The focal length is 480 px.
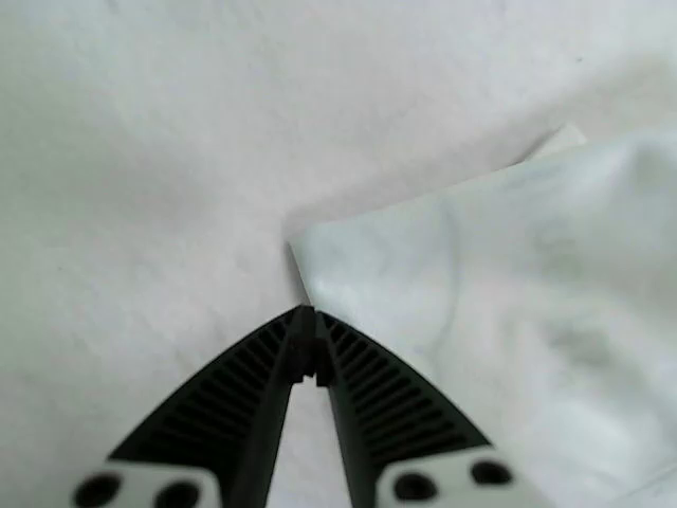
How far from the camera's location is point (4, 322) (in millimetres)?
184

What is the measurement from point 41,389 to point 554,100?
222 mm

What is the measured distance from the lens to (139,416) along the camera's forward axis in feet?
0.65

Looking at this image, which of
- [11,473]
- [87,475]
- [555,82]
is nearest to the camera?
[87,475]

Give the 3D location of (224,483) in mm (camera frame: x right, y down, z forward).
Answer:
(-18, 37, 77)

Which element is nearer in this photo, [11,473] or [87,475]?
[87,475]

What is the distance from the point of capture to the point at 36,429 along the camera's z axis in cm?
19.9

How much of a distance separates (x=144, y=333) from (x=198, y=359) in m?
0.02

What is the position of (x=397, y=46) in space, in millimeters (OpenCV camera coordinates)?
(19, -67, 155)

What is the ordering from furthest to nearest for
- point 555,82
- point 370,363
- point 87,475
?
point 555,82 → point 370,363 → point 87,475

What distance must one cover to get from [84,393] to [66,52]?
5.06 inches

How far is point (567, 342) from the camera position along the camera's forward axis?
7.51 inches

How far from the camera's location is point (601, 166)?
0.555ft

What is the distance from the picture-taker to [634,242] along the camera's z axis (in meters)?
0.18

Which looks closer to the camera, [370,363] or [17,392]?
[370,363]

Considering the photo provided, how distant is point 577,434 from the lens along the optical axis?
0.20 metres

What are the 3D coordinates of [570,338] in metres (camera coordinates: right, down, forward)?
(0.092, 0.033, 0.190)

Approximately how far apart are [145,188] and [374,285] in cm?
9.0

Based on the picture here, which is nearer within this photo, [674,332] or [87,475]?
[87,475]

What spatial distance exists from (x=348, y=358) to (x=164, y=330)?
0.10 metres

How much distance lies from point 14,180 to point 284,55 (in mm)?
104

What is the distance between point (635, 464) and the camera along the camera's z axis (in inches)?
8.24

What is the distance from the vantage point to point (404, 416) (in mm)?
91
